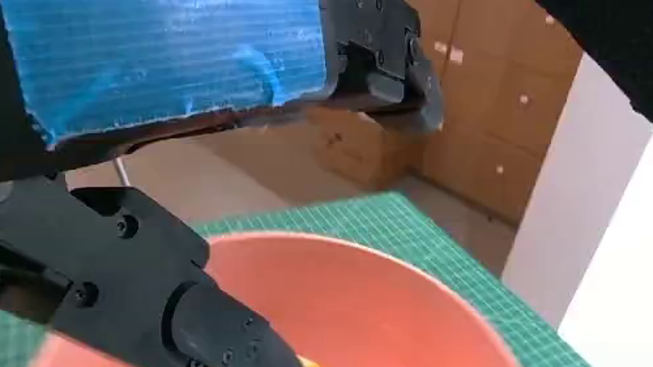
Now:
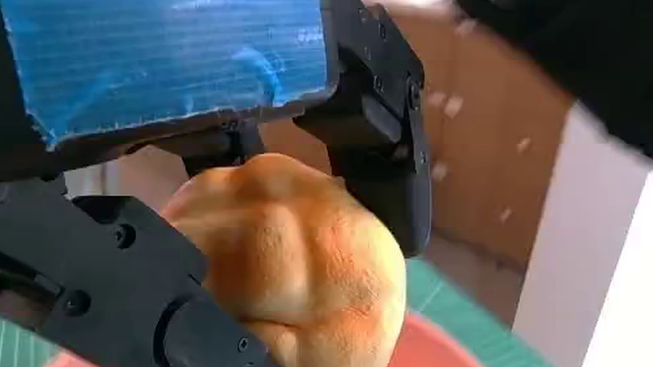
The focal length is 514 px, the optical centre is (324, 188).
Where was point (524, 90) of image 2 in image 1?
[527, 46]
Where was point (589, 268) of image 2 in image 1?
[581, 228]
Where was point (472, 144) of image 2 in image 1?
[471, 98]
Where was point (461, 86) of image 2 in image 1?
[464, 39]
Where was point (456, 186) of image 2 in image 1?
[452, 140]
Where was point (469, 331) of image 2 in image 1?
[469, 287]
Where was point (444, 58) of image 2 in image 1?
[449, 8]
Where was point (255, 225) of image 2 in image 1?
moved
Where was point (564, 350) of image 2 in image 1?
[550, 305]
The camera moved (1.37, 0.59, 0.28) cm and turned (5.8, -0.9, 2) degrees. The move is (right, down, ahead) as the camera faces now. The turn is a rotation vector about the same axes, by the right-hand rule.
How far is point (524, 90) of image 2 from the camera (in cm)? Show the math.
Same point in image 1: (527, 46)
Lens distortion: small
Corrected for the turn = (527, 46) rotated by (-5.8, 0.9, -2) degrees = (527, 93)
Parallax in x = 527 − 524 = 3 px, too small to triangulate
Depth by eye ≈ 148.5 cm
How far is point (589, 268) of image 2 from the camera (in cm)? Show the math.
Same point in image 1: (581, 228)
Lens distortion: small
Corrected for the turn = (581, 228) rotated by (-5.8, 0.9, -2) degrees = (597, 272)
Parallax in x = 597 − 589 = 8 px, too small to triangulate
Depth by eye ≈ 80.5 cm
